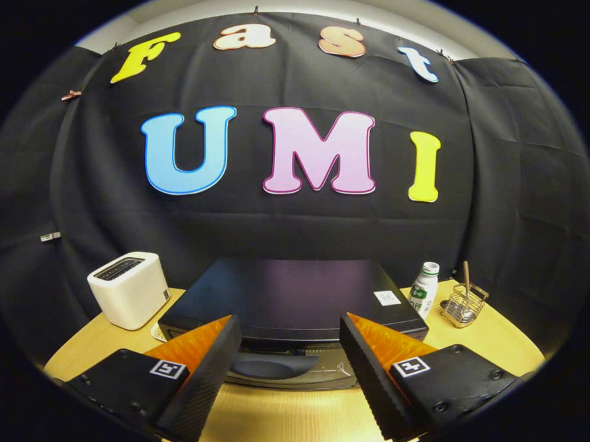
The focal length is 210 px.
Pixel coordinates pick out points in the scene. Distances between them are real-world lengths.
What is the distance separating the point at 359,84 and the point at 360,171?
39.2 centimetres

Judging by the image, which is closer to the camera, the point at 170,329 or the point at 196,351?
the point at 196,351

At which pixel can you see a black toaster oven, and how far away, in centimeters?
[294,295], 28.6 centimeters

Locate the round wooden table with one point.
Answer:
(275, 420)

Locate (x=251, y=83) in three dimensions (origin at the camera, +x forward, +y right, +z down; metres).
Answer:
(0.560, -0.143, -0.524)

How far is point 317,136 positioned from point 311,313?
58.2cm

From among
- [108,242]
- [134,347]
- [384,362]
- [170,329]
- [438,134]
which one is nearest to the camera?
[384,362]

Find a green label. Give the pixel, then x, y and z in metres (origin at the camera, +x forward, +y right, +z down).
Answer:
(424, 289), at (0.362, 0.266, 0.158)

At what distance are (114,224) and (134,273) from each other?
0.369 meters

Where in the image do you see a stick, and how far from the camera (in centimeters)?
(467,277), 41.5 centimeters

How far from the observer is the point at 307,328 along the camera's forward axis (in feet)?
0.697

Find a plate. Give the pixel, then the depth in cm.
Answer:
(157, 332), 34.4 cm

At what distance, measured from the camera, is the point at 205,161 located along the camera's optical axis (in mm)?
598

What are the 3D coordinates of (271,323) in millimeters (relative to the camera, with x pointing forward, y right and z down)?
(221, -27, 136)

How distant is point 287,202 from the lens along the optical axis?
0.657 metres

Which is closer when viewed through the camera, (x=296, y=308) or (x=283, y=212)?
(x=296, y=308)

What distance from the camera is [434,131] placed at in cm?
67.4

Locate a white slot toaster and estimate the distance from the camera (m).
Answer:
(130, 288), 0.347 m

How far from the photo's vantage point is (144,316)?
37.0 cm

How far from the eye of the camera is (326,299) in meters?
0.274

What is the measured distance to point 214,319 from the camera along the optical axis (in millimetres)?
220

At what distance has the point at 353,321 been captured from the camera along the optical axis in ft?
0.403

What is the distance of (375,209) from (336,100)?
0.450 metres
